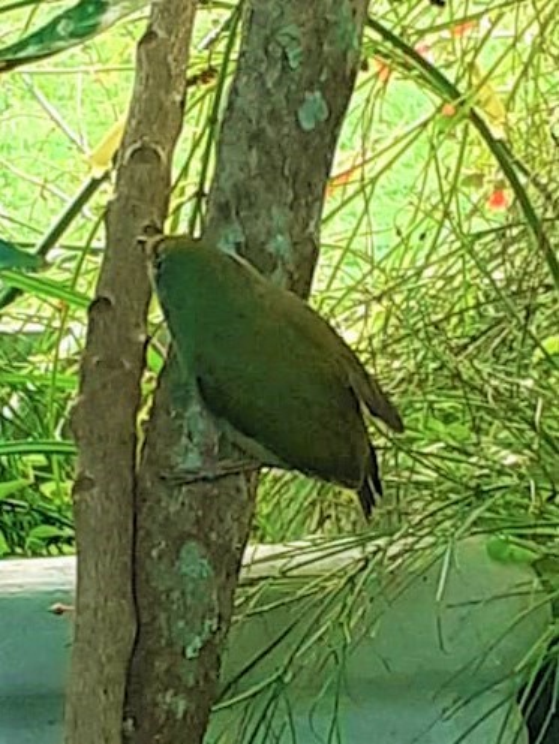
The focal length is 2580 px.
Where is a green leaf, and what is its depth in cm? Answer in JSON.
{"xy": [510, 550], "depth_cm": 107.9}
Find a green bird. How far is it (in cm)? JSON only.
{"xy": [270, 369], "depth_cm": 83.9}
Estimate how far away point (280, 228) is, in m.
0.86
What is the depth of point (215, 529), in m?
0.86
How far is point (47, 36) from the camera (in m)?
0.84
